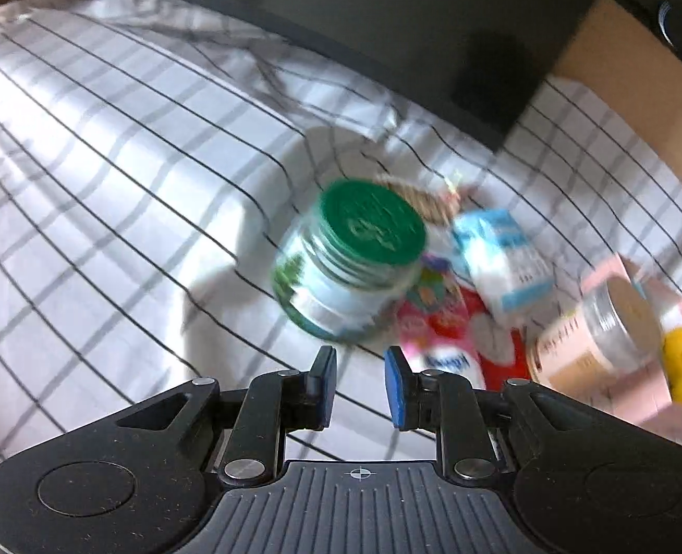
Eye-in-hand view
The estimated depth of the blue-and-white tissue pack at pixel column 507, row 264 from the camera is 11 inches.
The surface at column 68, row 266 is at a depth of 8 inches.
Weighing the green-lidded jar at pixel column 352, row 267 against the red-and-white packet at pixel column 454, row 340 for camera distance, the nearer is the green-lidded jar.
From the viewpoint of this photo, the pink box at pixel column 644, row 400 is 10 inches away.
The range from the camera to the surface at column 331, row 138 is 12 inches.
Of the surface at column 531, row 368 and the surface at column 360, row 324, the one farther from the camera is the surface at column 531, row 368.
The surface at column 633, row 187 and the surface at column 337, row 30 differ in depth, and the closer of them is the surface at column 337, row 30.
